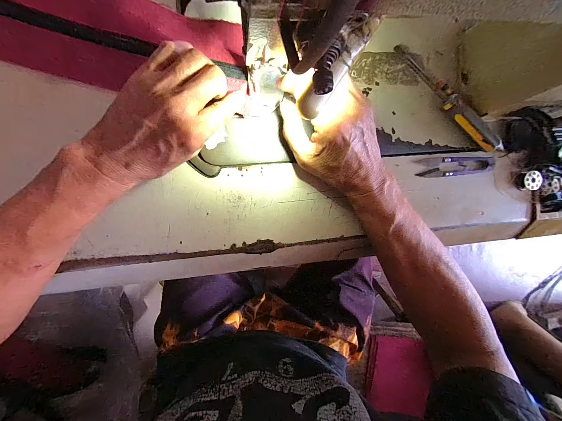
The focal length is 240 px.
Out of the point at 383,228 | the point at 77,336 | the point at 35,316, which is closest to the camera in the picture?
the point at 383,228

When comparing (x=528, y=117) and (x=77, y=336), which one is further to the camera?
(x=77, y=336)

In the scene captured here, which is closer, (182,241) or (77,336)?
(182,241)

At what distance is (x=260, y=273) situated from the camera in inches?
17.98

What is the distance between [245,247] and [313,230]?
0.262 ft

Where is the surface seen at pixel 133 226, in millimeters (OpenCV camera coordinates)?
(-154, 16, 248)

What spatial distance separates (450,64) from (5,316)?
52.9cm

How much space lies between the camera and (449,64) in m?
0.295

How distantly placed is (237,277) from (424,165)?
13.68 inches

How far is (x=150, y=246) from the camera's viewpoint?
25.1cm

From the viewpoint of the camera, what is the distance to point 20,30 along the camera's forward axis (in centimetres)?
22.8

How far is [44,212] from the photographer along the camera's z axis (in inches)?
7.23

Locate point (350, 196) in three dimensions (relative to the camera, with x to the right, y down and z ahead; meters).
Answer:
(0.073, -0.015, 0.253)

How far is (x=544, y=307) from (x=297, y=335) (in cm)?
163.8

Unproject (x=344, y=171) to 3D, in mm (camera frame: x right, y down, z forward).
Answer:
(62, -38, 230)

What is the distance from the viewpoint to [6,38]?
8.87 inches

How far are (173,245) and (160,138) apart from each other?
0.116 m

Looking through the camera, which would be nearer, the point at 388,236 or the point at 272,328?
the point at 388,236

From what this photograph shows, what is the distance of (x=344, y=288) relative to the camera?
0.442m

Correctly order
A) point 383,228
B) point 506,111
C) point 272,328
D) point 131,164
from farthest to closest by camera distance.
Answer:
point 272,328 → point 506,111 → point 383,228 → point 131,164

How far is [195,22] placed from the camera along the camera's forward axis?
249 millimetres

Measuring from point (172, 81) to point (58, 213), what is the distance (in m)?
0.137

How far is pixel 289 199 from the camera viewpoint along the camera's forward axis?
272mm
